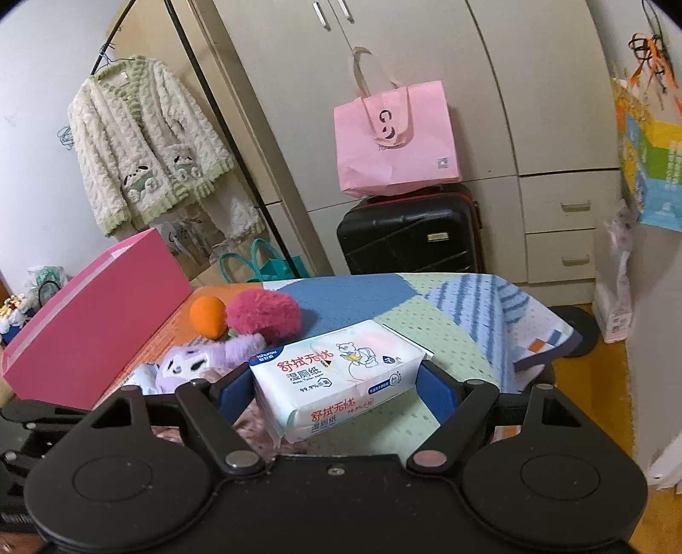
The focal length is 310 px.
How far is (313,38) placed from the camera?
27.18 inches

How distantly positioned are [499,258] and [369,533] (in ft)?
3.430

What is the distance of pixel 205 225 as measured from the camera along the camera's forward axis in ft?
4.699

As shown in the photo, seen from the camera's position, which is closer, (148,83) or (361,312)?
(361,312)

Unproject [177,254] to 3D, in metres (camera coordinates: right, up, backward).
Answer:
(-0.817, 0.211, -1.494)

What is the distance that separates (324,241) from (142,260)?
0.832 meters

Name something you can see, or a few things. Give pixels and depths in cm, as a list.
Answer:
- black suitcase [408, 235]: 74.3 cm
- pink tote [392, 136]: 71.2 cm
- table [469, 315]: 21.1 cm
- pink box [98, 315]: 30.1 cm

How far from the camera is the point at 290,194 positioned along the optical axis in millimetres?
1266

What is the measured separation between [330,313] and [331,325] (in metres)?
0.016

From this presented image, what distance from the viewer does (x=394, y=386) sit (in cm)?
13.4

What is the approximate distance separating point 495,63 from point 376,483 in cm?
90.9

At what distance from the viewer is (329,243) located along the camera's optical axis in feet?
3.755

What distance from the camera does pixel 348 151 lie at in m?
0.784

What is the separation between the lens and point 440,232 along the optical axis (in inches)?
27.70

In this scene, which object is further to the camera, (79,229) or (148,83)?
(79,229)

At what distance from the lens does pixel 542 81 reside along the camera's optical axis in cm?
54.3

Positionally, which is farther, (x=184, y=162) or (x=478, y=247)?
(x=184, y=162)

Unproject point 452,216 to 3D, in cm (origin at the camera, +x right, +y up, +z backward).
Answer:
(27.0, 18.0, -68.1)
